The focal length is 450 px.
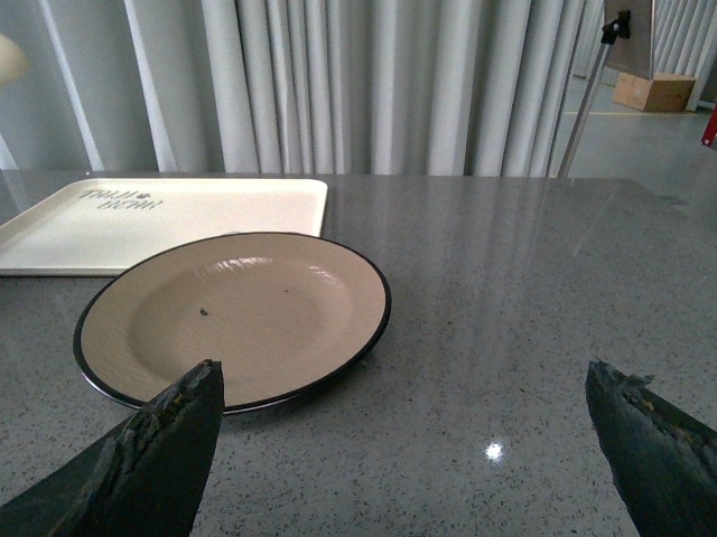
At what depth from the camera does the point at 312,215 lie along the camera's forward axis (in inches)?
23.11

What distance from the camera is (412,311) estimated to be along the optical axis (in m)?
0.401

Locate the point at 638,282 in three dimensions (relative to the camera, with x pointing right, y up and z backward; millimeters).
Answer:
(284, -9, -449)

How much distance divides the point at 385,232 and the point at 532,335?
0.233 meters

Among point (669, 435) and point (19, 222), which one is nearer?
point (669, 435)

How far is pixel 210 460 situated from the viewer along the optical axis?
9.3 cm

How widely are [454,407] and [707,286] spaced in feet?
1.066

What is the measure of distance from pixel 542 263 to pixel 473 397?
0.758 ft

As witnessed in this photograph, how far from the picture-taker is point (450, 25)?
2.092 ft

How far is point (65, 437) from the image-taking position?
0.280 metres

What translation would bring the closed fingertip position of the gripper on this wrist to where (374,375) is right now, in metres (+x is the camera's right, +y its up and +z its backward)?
(0.004, -0.053, -0.230)

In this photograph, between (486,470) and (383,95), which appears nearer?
(486,470)

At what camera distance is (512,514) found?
239 mm

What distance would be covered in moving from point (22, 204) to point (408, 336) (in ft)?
1.923

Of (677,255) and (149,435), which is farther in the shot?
(677,255)

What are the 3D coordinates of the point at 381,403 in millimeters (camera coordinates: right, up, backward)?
(16, -89, -307)

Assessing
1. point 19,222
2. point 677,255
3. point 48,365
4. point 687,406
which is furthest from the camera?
point 19,222

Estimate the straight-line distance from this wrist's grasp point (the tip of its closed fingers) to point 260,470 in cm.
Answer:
19.6

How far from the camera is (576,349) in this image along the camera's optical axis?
1.173 feet

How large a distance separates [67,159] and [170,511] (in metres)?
0.876

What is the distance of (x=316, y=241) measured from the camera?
416mm

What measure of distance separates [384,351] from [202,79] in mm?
564

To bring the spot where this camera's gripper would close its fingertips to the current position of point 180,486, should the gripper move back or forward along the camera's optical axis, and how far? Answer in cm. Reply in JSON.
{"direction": "back", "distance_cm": 1.9}

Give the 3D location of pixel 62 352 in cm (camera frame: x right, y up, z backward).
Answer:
(-23.5, -6.3, -35.0)

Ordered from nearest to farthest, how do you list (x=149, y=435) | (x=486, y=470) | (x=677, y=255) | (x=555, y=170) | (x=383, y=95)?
(x=149, y=435), (x=486, y=470), (x=677, y=255), (x=383, y=95), (x=555, y=170)

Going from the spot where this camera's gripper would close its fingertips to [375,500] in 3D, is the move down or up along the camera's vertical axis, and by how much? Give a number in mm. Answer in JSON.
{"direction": "down", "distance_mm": 103}

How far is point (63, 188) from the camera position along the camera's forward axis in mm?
626
